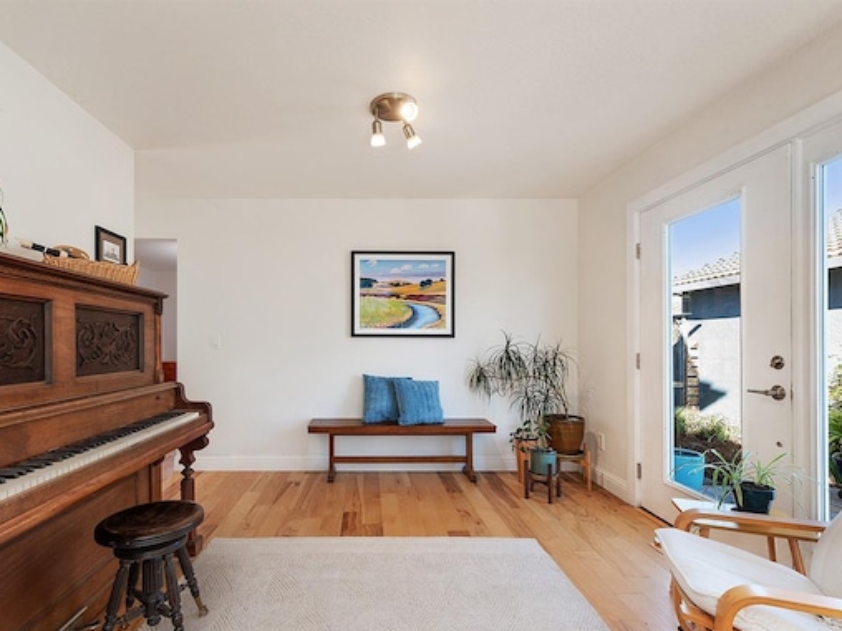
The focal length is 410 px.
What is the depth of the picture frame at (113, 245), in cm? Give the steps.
Endpoints: (96, 225), (127, 263)
Physical span ~ 29.5 cm
Span in pixels = sqrt((127 - 96)**2 + (263 - 225)**2) = 49 px
Depth = focal length * physical span / span in pixels = 410 * 29.5 / 49 = 246.8 cm
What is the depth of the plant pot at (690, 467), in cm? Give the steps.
Endpoints: (689, 449), (689, 489)
Physical span ~ 24.0 cm
Span in pixels = 489 - 449 = 40 px
Depth = focal length * physical span / span in pixels = 410 * 24.0 / 40 = 246.0 cm
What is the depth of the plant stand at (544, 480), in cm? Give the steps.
Endpoints: (527, 460), (527, 499)
Physical span ~ 28.9 cm
Span in pixels = 499 - 460 = 39 px
Depth = focal length * physical span / span in pixels = 410 * 28.9 / 39 = 303.8 cm
